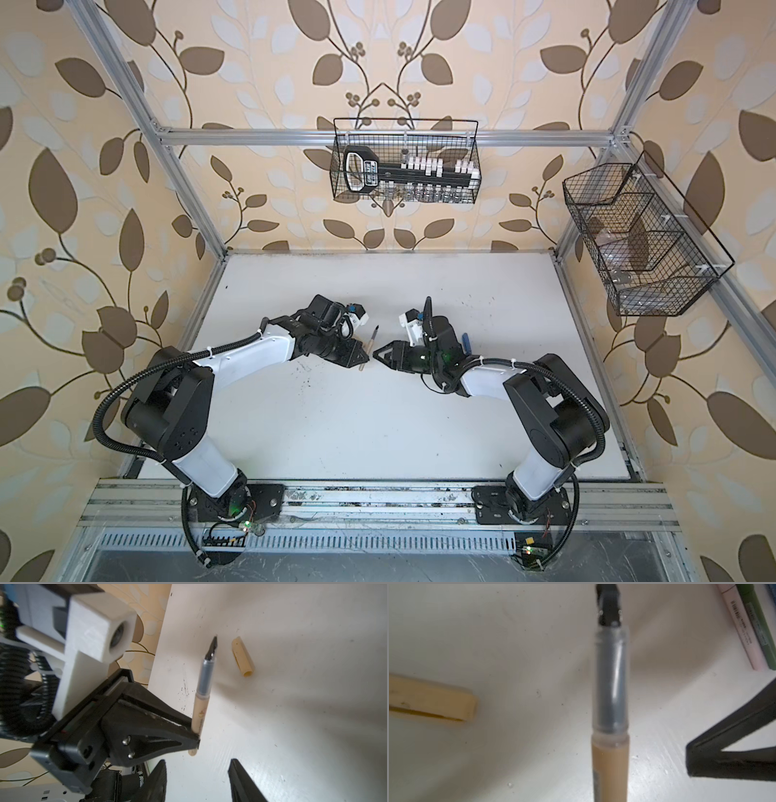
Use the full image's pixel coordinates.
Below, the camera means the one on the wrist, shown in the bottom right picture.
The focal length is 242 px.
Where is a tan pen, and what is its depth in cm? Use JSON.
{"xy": [609, 784], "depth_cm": 7.2}
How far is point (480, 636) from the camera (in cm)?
13.7
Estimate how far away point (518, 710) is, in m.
0.14
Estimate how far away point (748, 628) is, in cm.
23.2
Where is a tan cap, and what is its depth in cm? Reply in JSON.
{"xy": [399, 693], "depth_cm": 11.4}
